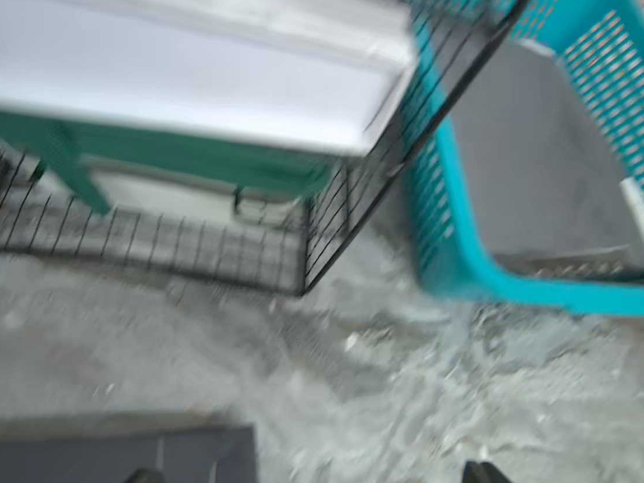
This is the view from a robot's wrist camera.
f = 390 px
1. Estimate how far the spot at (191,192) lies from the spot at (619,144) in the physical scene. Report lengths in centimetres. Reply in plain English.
The distance from the spot at (619,144) to the spot at (191,192) is 39.0 centimetres.
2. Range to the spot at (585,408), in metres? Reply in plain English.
The spot at (585,408) appears at a camera distance of 0.303 metres.
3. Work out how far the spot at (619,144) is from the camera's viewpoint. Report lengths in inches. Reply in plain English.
Relative to the camera, the spot at (619,144) sits at a depth of 14.8 inches.
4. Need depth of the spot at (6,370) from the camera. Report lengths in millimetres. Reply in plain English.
The depth of the spot at (6,370) is 220 millimetres.
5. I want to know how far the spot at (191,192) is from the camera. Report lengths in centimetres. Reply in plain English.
The z-distance from the camera to the spot at (191,192) is 22.8 centimetres.
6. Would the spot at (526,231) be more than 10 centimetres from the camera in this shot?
yep
